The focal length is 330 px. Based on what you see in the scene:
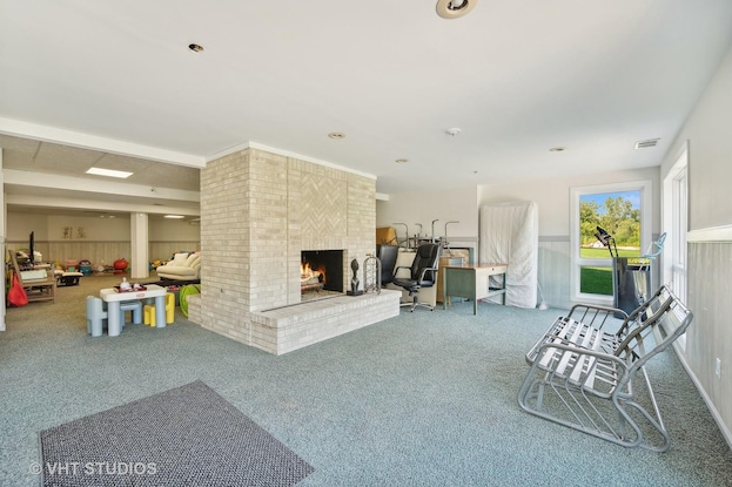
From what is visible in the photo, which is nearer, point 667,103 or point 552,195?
point 667,103

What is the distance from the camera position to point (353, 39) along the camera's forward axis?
195 cm

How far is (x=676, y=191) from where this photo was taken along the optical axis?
4.63 m

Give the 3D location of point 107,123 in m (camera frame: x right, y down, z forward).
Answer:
(-2.53, -1.17, 3.27)

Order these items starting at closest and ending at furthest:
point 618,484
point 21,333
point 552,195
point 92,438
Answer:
point 618,484, point 92,438, point 21,333, point 552,195

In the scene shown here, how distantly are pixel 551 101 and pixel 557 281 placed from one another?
167 inches

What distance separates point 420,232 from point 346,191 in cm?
284

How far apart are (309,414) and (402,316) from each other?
122 inches

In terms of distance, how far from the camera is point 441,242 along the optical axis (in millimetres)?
6667

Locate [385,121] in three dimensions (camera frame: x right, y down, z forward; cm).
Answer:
(20, -120, 330)

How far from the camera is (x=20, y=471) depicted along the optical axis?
1.76m

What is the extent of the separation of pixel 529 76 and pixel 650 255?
3753 mm

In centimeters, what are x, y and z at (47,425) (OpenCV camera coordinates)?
(-209, 119, 219)

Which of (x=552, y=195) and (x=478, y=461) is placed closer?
(x=478, y=461)

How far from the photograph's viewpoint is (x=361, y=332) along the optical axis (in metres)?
4.36

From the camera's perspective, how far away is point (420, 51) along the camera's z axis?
207cm

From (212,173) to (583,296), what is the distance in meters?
6.33

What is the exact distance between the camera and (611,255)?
502 cm

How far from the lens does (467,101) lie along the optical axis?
281 centimetres

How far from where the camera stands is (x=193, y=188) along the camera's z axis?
23.4ft

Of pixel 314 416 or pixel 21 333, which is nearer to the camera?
pixel 314 416

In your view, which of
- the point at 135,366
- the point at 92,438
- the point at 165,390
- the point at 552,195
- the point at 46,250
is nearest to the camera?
the point at 92,438

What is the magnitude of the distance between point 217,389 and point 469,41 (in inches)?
122
